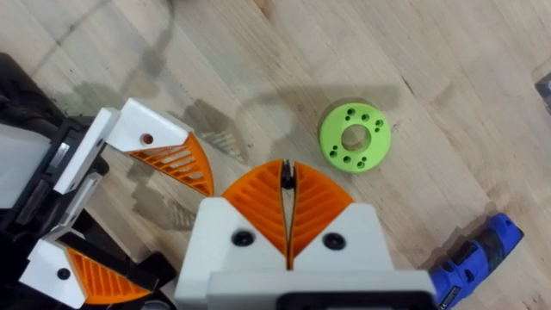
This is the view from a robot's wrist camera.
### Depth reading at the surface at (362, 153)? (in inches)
Its depth is about 16.0 inches.

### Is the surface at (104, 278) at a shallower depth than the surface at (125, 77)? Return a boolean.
true

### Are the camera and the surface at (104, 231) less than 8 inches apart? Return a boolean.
false

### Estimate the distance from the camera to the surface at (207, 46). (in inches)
About 15.7 inches.

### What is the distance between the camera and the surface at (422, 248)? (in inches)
I'd say 17.9 inches.

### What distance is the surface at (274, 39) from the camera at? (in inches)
Roughly 15.6 inches.

